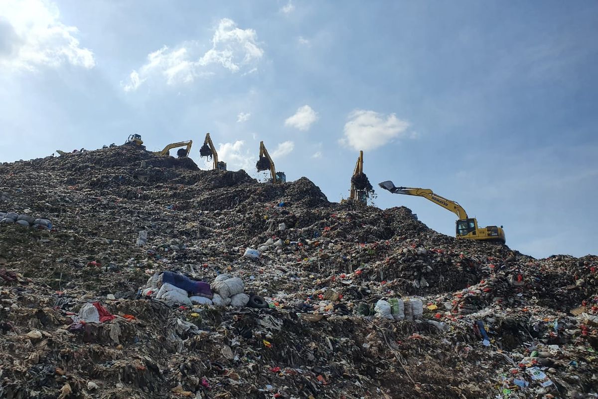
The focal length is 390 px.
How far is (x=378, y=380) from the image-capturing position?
18.2 feet

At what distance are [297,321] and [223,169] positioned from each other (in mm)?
17941

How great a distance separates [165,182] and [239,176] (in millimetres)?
4097

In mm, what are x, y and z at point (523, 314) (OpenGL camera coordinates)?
(4408, -2255, -7668)

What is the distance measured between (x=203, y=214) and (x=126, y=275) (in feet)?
28.9

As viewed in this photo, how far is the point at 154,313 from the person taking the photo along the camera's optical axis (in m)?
5.27

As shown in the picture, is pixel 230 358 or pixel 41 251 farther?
pixel 41 251

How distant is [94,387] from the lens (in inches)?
140

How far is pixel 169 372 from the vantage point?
4.27 meters

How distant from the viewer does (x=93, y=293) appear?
6617 mm

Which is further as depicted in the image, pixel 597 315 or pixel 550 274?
pixel 550 274

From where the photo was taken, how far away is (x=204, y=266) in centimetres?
998

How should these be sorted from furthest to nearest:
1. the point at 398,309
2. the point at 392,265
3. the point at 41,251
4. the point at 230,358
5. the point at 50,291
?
the point at 392,265
the point at 41,251
the point at 398,309
the point at 50,291
the point at 230,358

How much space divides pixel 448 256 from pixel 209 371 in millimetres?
7882

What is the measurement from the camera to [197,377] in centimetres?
432

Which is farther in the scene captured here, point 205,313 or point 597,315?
point 597,315

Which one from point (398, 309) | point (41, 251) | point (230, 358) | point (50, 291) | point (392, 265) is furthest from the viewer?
point (392, 265)

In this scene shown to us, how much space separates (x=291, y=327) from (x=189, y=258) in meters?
5.41

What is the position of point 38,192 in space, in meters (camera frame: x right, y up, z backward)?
(-9.43, 0.26, -14.14)

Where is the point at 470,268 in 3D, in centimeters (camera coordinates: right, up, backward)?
(448, -180, -1019)

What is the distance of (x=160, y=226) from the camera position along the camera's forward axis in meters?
13.9

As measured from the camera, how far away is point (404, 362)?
19.6ft

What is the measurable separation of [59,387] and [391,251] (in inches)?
365
